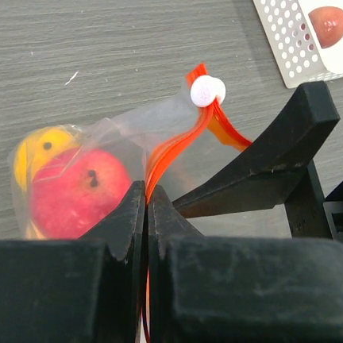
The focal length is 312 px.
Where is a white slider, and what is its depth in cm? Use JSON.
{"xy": [206, 91], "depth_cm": 14.5}
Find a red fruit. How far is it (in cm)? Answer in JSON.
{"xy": [79, 201], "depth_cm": 21.8}
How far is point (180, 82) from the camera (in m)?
0.415
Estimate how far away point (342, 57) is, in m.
0.493
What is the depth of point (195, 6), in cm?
44.8
